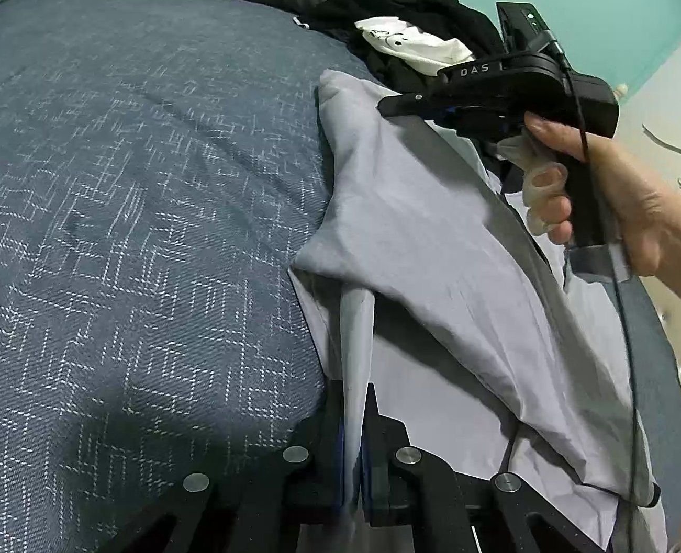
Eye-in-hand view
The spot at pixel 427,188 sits 190mm from the camera.
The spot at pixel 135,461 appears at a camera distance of 71mm.
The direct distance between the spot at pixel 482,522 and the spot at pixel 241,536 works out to 56mm.
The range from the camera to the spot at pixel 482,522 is 55mm.
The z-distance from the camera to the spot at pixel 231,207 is 141mm.
